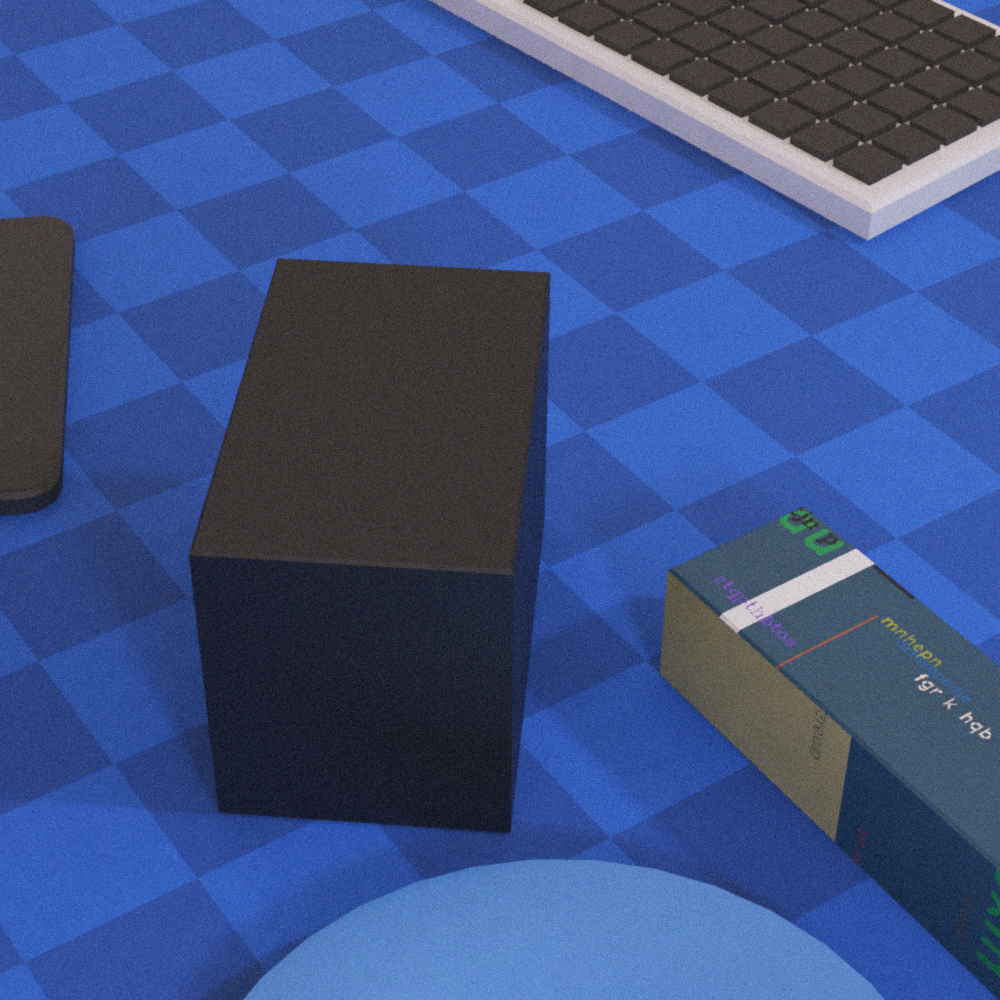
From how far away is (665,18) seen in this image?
0.773m

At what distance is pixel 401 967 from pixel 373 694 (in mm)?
59

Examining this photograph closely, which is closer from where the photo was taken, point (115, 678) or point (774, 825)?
point (774, 825)

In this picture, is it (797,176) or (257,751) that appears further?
(797,176)

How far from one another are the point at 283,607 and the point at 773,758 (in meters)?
0.126

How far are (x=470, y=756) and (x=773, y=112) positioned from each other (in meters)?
0.320

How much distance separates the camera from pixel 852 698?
48.0cm

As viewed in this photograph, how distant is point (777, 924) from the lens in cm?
45.7

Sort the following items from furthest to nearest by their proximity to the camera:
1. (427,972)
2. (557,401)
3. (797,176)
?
1. (797,176)
2. (557,401)
3. (427,972)

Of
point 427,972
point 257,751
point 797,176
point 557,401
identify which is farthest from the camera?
point 797,176

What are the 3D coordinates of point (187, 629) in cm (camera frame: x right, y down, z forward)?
(-8.0, 3.3, 55.0)

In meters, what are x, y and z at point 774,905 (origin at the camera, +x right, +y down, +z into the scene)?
(0.062, 0.091, 0.482)

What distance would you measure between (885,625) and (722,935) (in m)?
0.087

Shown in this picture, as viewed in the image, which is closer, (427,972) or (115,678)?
(427,972)

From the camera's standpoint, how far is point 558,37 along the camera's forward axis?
76.8 centimetres

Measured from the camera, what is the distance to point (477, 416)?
48.5 cm

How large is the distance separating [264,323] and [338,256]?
17.4 cm

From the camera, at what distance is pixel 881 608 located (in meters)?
0.503

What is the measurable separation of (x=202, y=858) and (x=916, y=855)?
0.161 metres

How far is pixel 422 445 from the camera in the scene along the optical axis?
0.477 metres

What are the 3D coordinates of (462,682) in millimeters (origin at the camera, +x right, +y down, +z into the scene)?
(-8, 40, 467)

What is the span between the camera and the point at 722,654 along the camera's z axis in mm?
507

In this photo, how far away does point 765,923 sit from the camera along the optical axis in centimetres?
45.8
